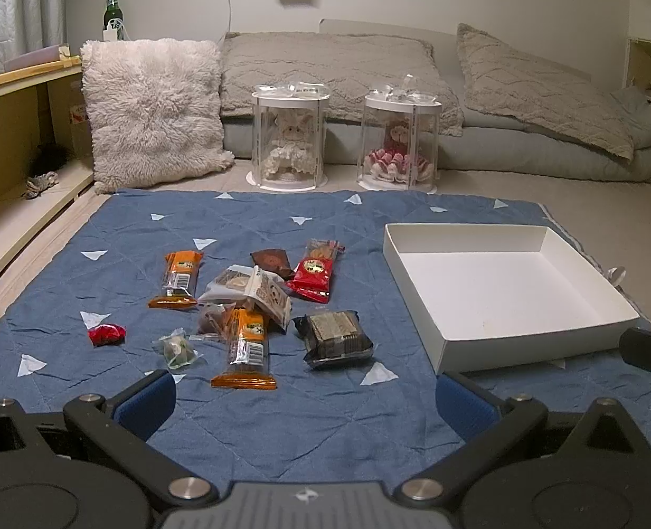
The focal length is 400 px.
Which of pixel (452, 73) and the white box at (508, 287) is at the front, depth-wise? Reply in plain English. Comparing how far pixel (452, 73) and the white box at (508, 287) are from the camera, the nearer is the white box at (508, 287).
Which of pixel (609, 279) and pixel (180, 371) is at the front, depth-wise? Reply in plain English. Comparing how far pixel (609, 279) and pixel (180, 371) are from the camera, the nearer is pixel (180, 371).
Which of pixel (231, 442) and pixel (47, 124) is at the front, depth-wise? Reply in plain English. Comparing how far pixel (231, 442) and pixel (47, 124) are from the camera, the nearer is pixel (231, 442).
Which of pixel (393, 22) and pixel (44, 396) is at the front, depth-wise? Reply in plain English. Comparing how far pixel (393, 22) and pixel (44, 396) are from the camera, the nearer is pixel (44, 396).
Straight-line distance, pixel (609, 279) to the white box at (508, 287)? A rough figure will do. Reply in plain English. The segment joining pixel (609, 279) and the white box at (508, 287) has a length of 22 cm.
